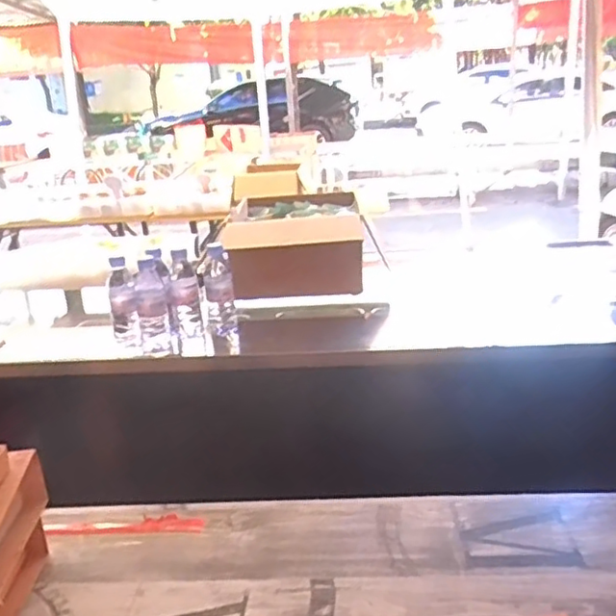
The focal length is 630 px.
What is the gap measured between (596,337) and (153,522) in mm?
2008

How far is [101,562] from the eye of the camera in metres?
0.810

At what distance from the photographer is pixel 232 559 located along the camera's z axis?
0.784 m

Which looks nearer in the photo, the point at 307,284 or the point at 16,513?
the point at 16,513

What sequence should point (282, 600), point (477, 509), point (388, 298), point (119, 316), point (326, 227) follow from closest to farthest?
1. point (282, 600)
2. point (477, 509)
3. point (119, 316)
4. point (326, 227)
5. point (388, 298)

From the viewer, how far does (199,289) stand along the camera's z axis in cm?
127.4

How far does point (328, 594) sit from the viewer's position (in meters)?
0.718

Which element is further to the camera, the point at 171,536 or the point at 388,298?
the point at 388,298

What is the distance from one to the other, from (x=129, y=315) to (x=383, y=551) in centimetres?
68.8

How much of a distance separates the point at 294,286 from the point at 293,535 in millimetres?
774

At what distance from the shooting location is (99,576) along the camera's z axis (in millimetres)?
791

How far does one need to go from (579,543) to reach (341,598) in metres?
0.301

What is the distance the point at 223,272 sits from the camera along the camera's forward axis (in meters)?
1.272

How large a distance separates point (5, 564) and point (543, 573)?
0.609 meters

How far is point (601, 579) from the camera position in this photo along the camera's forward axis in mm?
709

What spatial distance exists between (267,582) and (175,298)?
26.05 inches

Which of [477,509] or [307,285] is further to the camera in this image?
[307,285]

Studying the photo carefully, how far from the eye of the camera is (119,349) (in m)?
1.278

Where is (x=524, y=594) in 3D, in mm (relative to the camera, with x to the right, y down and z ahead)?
(240, 318, 699)

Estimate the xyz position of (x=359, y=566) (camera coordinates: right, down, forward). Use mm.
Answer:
(62, 311, 758)

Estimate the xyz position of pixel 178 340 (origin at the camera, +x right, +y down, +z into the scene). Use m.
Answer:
(-0.262, 0.065, 1.275)

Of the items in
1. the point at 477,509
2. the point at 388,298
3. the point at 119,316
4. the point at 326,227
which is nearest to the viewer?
the point at 477,509

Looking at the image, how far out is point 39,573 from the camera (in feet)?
2.614
